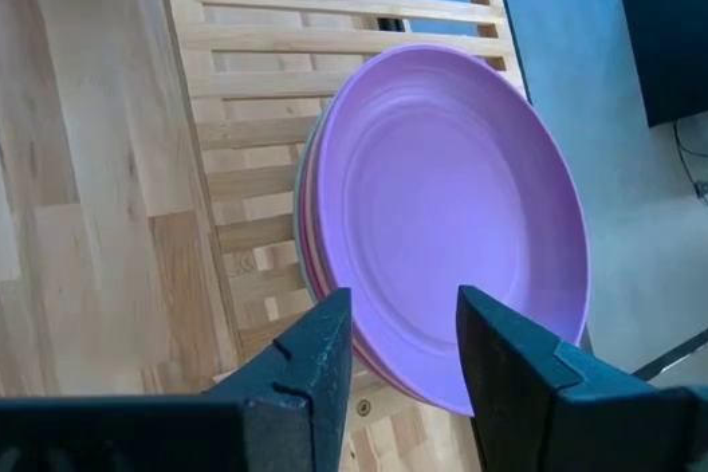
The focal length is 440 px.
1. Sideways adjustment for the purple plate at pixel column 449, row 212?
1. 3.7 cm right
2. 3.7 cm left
1.
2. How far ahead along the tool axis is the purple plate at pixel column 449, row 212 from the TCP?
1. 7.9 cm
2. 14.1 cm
2.
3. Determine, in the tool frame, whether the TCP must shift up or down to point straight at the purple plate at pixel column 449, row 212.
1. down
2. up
1.
